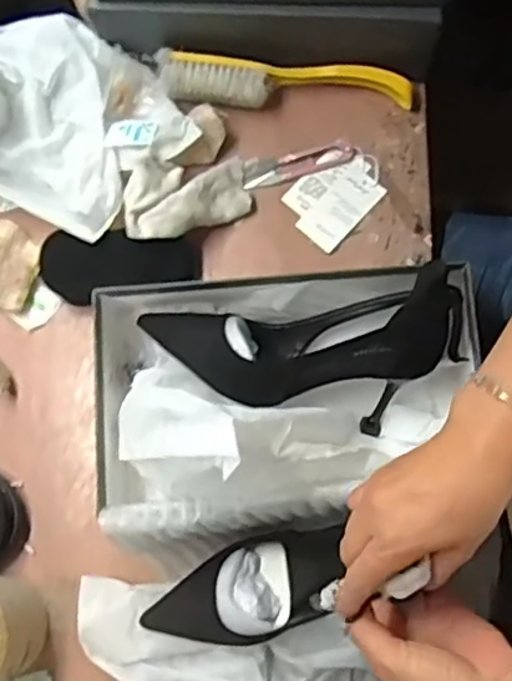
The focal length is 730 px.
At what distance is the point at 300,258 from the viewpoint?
665 millimetres

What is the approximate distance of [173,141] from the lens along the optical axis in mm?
658

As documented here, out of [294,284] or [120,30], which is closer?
[294,284]

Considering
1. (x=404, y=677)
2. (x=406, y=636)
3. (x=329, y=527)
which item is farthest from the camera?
(x=329, y=527)

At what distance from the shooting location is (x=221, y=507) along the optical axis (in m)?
0.527

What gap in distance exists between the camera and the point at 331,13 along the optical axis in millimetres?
616

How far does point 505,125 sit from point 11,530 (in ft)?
2.981

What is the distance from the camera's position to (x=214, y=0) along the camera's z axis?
612mm

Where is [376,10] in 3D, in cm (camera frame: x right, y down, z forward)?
(10.0, -27.1, 60.7)

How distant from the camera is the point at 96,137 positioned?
65.6 cm

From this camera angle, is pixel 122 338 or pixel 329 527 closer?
pixel 329 527

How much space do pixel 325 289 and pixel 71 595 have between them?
1.102 ft

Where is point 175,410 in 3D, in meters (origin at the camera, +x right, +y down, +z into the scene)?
(-0.060, 0.053, 0.551)

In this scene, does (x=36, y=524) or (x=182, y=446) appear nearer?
(x=182, y=446)

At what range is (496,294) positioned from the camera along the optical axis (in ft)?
2.012

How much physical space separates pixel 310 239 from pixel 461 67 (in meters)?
0.596

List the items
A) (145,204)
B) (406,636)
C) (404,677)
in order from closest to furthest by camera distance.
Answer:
(404,677), (406,636), (145,204)

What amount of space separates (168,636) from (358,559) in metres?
0.228

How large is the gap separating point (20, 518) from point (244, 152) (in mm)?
388

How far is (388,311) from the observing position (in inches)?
23.10

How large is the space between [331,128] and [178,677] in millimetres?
501

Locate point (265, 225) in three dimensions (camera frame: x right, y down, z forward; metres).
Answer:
(0.010, -0.104, 0.673)

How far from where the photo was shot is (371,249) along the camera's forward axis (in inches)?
26.05
